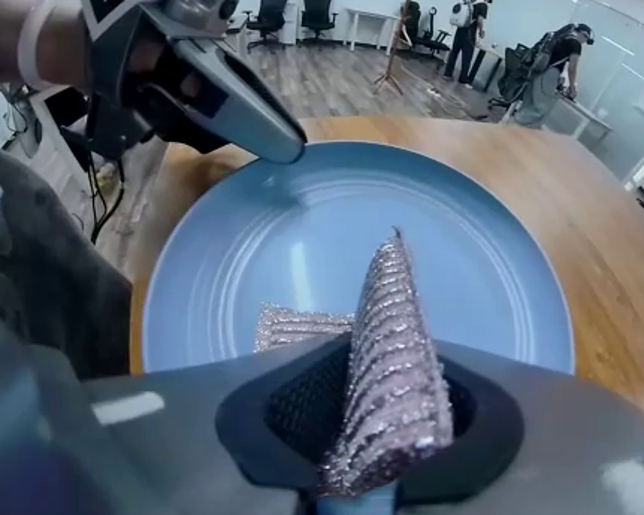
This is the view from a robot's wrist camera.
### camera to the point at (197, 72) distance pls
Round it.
About 0.09 meters

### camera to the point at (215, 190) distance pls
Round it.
About 0.14 meters

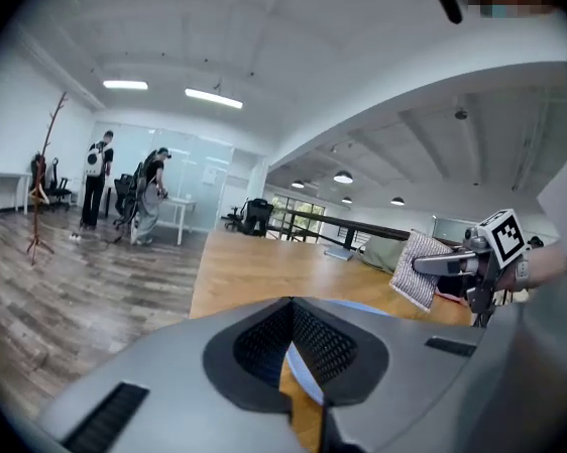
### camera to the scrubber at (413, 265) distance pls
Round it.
About 0.20 meters

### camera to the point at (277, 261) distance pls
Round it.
About 0.57 meters

